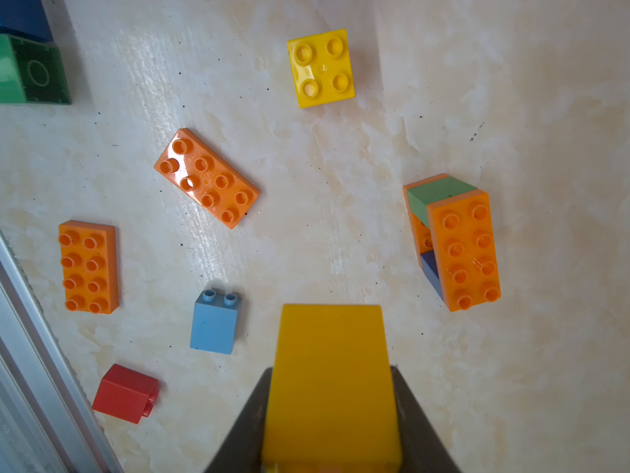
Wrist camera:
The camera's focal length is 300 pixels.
### In a horizontally flipped copy of this photo, which side would the blue brick located at [215, 309] be on compared with the yellow lego brick located at [320, 61], left or right?
right

### If a robot asked for the item further left, in the camera's view, chose wrongly, which did it take, the yellow lego brick located at [320, 61] or the blue brick located at [215, 309]?
the yellow lego brick

### If you convert top-origin pixel y to y-up coordinates using y' = height - y, which has the smaller y', the yellow lego brick located at [320, 61] or the blue brick located at [215, 309]?
the blue brick

### If air were blown at the orange brick located at [88, 241] from the outside inward toward the photo's middle, which way would the orange brick located at [88, 241] be pushed, left or right?
right

### When painting this scene from back to front, would the blue brick located at [215, 309] be painted after the yellow lego brick located at [320, 61]?
no

